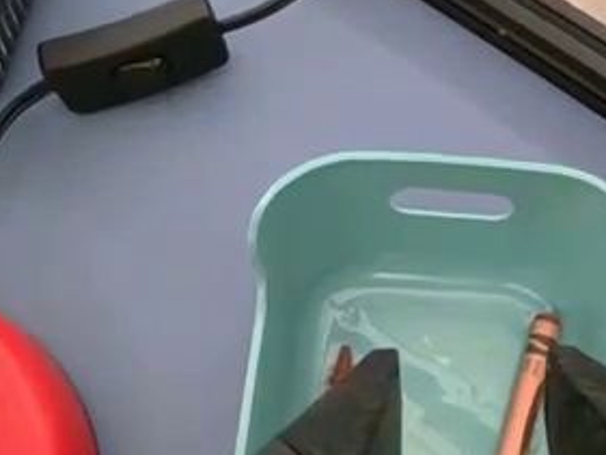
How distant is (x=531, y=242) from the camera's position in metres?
0.199

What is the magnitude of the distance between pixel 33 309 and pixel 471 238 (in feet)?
0.470

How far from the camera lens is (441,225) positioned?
7.94 inches

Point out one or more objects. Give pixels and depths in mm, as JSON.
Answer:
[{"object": "brown crayon", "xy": [514, 451], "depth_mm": 194}, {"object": "teal tray", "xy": [460, 229], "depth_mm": 202}]

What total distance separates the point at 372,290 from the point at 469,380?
0.042m

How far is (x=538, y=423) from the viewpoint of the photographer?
20.1 centimetres

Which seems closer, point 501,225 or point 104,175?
point 501,225

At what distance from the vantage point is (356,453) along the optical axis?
70mm

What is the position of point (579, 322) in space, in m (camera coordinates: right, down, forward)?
(0.085, 0.029, 0.204)

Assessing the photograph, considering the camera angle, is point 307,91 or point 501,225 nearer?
point 501,225

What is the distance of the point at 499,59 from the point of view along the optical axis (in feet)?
0.871

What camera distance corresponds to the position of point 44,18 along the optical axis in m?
0.294

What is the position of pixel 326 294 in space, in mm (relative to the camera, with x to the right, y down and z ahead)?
(8, 21, 221)

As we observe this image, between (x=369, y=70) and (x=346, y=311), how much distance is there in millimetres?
99

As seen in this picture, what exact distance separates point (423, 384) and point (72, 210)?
0.442ft

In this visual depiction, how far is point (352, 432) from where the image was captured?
0.246 feet

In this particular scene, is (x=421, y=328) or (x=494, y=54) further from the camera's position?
(x=494, y=54)

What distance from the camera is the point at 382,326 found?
8.68 inches
